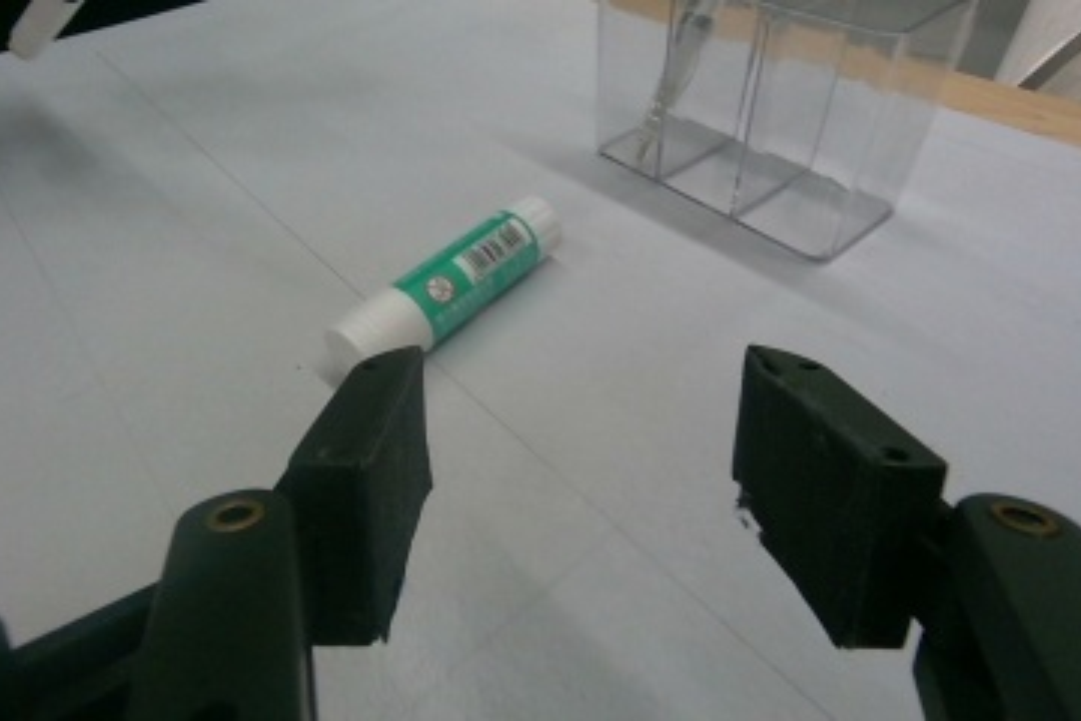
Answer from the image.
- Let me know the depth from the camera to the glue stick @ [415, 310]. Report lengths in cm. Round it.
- roughly 21 centimetres
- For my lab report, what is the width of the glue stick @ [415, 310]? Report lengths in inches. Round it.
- roughly 1 inch
